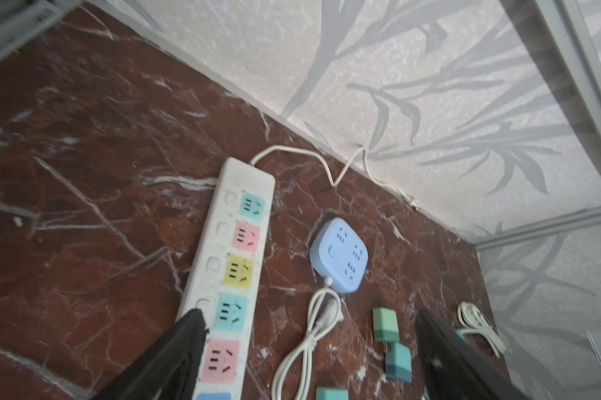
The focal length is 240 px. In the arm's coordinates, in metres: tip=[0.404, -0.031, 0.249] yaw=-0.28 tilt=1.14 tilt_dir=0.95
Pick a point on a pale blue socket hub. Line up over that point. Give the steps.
Pale blue socket hub: pixel (338, 253)
Where the gripper would land: (175, 339)
Gap right in the picture: about 0.212 m
Gap up in the picture: about 0.117 m
Picture right, in the arm's axes = (cos(yaw), sin(yaw)) = (cos(-0.28), sin(-0.28)) = (0.961, -0.276)
Picture up, in the arm's axes = (-sin(yaw), cos(yaw)) = (0.276, 0.961)
Move = gap right * picture right + gap up * picture up = 0.212 * (0.961, -0.276) + 0.117 * (0.276, 0.961) = (0.236, 0.054) m
Goal = tip + move = (0.404, -0.031) + (0.236, 0.054) = (0.640, 0.023) m
Length of the move = sqrt(0.236^2 + 0.054^2) = 0.242 m
Lined up before moving (within 0.02 m)? 0.242 >= 0.02, so no
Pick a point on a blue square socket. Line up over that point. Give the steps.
Blue square socket: pixel (230, 319)
Where the gripper would land: (175, 339)
Gap right in the picture: about 0.044 m
Gap up in the picture: about 0.018 m
Picture right, in the arm's axes = (cos(yaw), sin(yaw)) = (cos(-0.28), sin(-0.28)) = (0.961, -0.276)
Picture up, in the arm's axes = (-sin(yaw), cos(yaw)) = (0.276, 0.961)
Move = gap right * picture right + gap up * picture up = 0.044 * (0.961, -0.276) + 0.018 * (0.276, 0.961) = (0.047, 0.005) m
Goal = tip + move = (0.404, -0.031) + (0.047, 0.005) = (0.451, -0.026) m
Length of the move = sqrt(0.047^2 + 0.005^2) = 0.047 m
Lined up before moving (within 0.02 m)? 0.047 >= 0.02, so no
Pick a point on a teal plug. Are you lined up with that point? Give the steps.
Teal plug: pixel (397, 358)
Where the gripper would land: (175, 339)
Gap right in the picture: about 0.336 m
Gap up in the picture: about -0.023 m
Picture right, in the arm's axes = (cos(yaw), sin(yaw)) = (cos(-0.28), sin(-0.28)) = (0.961, -0.276)
Picture up, in the arm's axes = (-sin(yaw), cos(yaw)) = (0.276, 0.961)
Move = gap right * picture right + gap up * picture up = 0.336 * (0.961, -0.276) + (-0.023) * (0.276, 0.961) = (0.317, -0.115) m
Goal = tip + move = (0.404, -0.031) + (0.317, -0.115) = (0.721, -0.146) m
Length of the move = sqrt(0.317^2 + (-0.115)^2) = 0.337 m
Lined up (within 0.02 m)? 0.337 >= 0.02, so no
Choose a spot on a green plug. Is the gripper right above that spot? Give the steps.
Green plug: pixel (386, 326)
Where the gripper would land: (175, 339)
Gap right in the picture: about 0.318 m
Gap up in the picture: about 0.019 m
Picture right, in the arm's axes = (cos(yaw), sin(yaw)) = (cos(-0.28), sin(-0.28)) = (0.961, -0.276)
Picture up, in the arm's axes = (-sin(yaw), cos(yaw)) = (0.276, 0.961)
Move = gap right * picture right + gap up * picture up = 0.318 * (0.961, -0.276) + 0.019 * (0.276, 0.961) = (0.311, -0.070) m
Goal = tip + move = (0.404, -0.031) + (0.311, -0.070) = (0.715, -0.101) m
Length of the move = sqrt(0.311^2 + (-0.070)^2) = 0.319 m
Lined up (within 0.02 m)? 0.319 >= 0.02, so no
